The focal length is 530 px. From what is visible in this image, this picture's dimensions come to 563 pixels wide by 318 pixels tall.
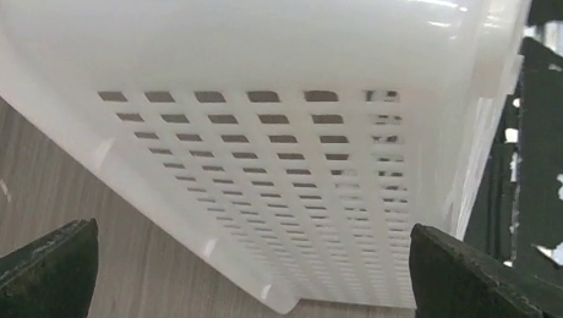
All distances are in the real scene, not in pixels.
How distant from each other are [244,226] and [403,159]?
0.111m

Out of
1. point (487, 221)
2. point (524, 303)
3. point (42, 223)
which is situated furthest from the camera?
point (42, 223)

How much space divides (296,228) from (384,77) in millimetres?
129

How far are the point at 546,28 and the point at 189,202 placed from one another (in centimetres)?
38.7

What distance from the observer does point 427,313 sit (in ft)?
0.434

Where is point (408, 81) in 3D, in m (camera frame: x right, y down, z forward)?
(0.026, -0.016, 0.111)

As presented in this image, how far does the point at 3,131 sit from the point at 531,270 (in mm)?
479

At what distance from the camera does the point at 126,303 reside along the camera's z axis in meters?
0.439

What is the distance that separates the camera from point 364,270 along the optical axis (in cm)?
29.1

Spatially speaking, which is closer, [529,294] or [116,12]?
[529,294]

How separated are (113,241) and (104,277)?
3.1 centimetres

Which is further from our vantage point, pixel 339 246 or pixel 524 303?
pixel 339 246

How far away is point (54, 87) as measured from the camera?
0.138 m

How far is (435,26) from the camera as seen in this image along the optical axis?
0.103 metres

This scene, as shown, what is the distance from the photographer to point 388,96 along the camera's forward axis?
0.119 meters

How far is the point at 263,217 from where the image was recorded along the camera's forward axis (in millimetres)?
223

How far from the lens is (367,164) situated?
15.4cm

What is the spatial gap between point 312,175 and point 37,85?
0.279 feet

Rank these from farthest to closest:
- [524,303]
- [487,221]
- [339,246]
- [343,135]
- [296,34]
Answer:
[487,221] > [339,246] > [343,135] > [296,34] > [524,303]

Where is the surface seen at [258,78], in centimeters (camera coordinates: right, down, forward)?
(-0.5, -1.8, 12.0)

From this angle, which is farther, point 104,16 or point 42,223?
point 42,223

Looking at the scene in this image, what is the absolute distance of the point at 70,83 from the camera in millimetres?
137

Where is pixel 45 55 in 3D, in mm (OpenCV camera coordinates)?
(-58, -26, 129)
